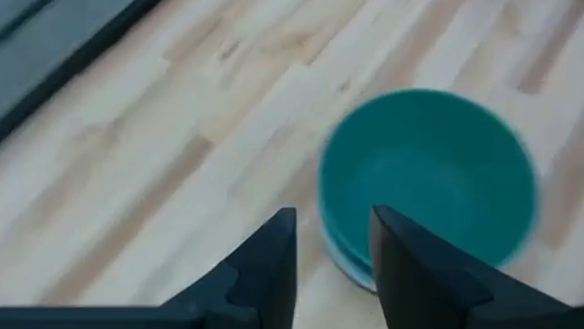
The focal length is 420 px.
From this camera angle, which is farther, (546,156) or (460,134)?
(546,156)

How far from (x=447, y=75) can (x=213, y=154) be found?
294 mm

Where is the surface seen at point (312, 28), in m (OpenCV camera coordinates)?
(0.027, -0.179, 0.545)

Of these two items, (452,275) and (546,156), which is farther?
(546,156)

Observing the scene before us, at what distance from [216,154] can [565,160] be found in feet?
1.246

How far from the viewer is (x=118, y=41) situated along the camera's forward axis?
22.29 inches

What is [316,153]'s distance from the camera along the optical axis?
0.468 metres

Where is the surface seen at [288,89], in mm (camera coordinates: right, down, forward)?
(-5, -92, 508)

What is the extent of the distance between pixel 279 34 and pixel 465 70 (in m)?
0.239

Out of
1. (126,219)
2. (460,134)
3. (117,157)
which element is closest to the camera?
(460,134)

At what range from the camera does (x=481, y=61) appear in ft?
1.642

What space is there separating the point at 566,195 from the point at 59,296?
1.731ft

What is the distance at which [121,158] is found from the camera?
19.19 inches

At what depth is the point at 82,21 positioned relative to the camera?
68.37 inches

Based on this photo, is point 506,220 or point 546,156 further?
point 546,156

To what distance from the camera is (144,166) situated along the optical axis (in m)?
0.480

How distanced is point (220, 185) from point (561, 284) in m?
0.351

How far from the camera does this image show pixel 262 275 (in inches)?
2.67

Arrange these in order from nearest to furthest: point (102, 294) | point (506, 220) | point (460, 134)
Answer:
point (506, 220)
point (460, 134)
point (102, 294)

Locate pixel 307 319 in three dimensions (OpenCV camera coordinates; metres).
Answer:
(0.014, 0.146, 0.396)

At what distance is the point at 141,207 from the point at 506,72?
0.451 metres

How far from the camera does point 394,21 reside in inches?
21.19

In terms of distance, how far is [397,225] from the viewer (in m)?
0.093
